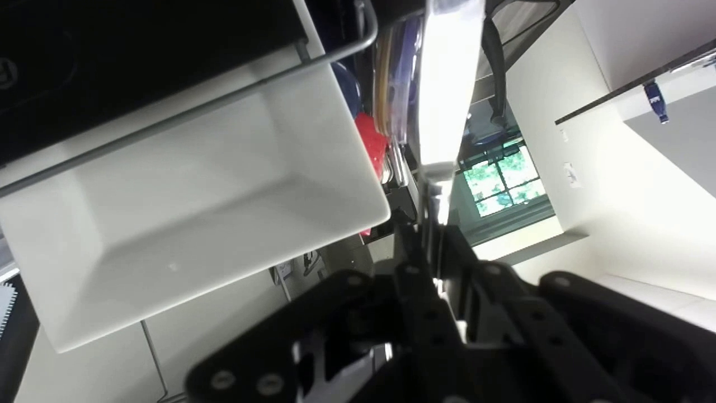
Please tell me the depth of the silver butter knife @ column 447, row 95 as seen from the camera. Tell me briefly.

About 13.2 cm.

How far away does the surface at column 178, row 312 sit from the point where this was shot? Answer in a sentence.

Its depth is about 75.0 cm.

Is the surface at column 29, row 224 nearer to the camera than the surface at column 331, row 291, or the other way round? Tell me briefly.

Should be the surface at column 331, row 291.

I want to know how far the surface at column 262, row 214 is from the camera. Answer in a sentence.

I'd estimate 20.8 cm.

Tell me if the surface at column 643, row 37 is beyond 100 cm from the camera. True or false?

True

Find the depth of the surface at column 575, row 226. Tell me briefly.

Approximately 472.0 cm.

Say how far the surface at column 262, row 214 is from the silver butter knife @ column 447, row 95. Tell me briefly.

Roughly 11.6 cm in a straight line.

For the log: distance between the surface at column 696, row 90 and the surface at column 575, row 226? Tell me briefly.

199.0 cm

